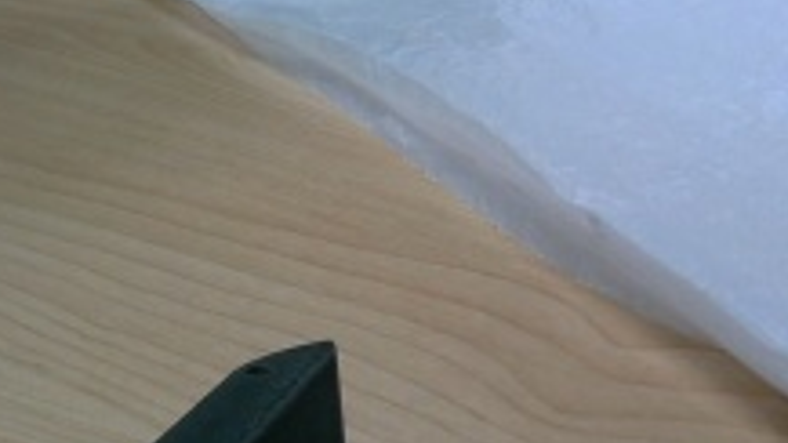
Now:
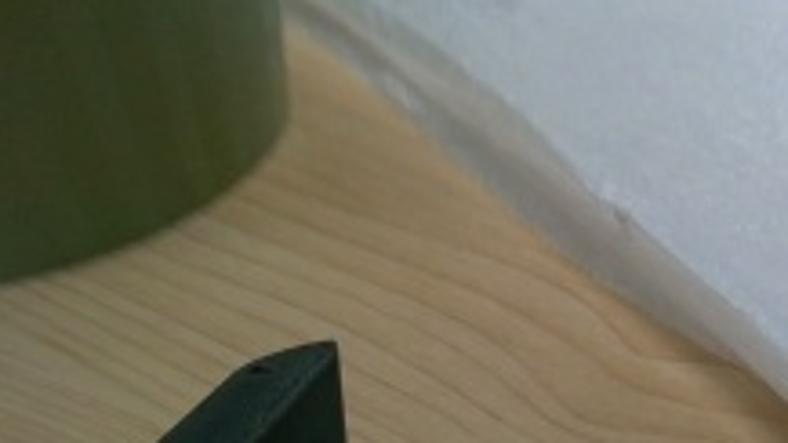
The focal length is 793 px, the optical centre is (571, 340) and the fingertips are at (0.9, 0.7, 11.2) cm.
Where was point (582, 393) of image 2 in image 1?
[563, 388]
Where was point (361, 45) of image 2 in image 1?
[360, 94]
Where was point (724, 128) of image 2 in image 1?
[705, 124]
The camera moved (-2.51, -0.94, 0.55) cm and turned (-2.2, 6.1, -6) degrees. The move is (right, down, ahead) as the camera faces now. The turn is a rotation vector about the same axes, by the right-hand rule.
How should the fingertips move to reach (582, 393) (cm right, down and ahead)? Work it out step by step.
In image 1: (563, 388)
Lens distortion: small
Corrected for the turn = (563, 388) rotated by (2.2, -6.1, 6) degrees = (475, 352)
Shift in x = 475 − 582 = -107 px
Pixels from centre = 475 − 571 = -96 px
Depth = (focal length × move right − pixels from centre × move ahead) ÷ shift = (793 × (-2.51) − (-96) × 0.55) ÷ (-107) = (-1990.43 − (-52.8)) ÷ (-107) = -1937.63 ÷ (-107) = 18.1 cm
Right of the camera = (x − centre x) × depth ÷ focal length = (582 − 571) × 18.1 ÷ 793 = 0.3 cm
Down from the camera = (y − centre y) × depth ÷ focal length = (393 − 340) × 18.1 ÷ 793 = 1.2 cm
Offset = (right, down, depth) − fingertips = (0.3, 1.2, 18.1) − (0.9, 0.7, 11.2) = (-0.6, 0.5, 6.9) cm
Would the fingertips close on that exact spot? no
